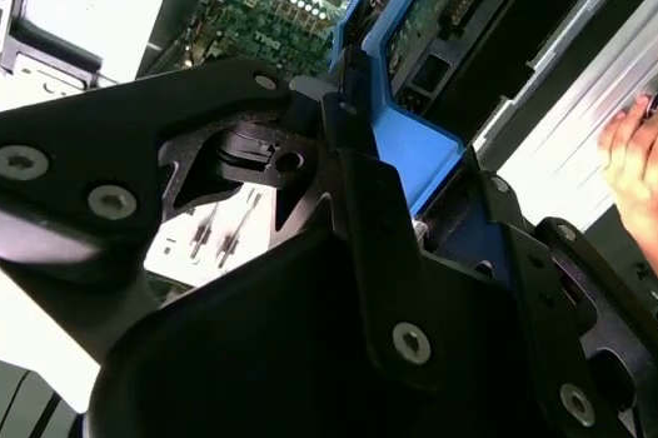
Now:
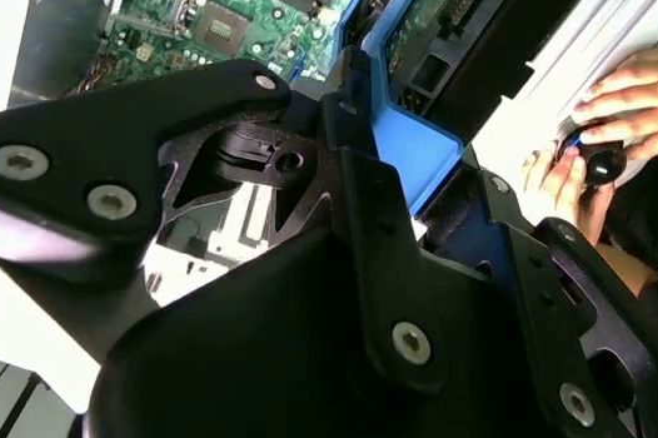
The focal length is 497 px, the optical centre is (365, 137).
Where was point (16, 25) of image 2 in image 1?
out of view
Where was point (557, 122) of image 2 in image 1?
[647, 77]
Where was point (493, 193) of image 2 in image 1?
on the gripper
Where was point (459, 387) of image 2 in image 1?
on the gripper
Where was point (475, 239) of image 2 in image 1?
on the gripper
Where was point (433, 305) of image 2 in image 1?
on the gripper
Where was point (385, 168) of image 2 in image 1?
on the gripper
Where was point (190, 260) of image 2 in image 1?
hidden
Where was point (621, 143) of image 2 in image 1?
out of view
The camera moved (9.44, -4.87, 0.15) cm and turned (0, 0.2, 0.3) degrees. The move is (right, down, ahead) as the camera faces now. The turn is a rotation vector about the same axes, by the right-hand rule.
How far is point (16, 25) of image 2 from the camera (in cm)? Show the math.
Same point in image 1: out of view, so can't triangulate
Depth ≈ 29.4 cm
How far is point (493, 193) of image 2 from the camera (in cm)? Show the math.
Same point in image 1: it moves with the camera, so can't triangulate
Depth ≈ 12.4 cm
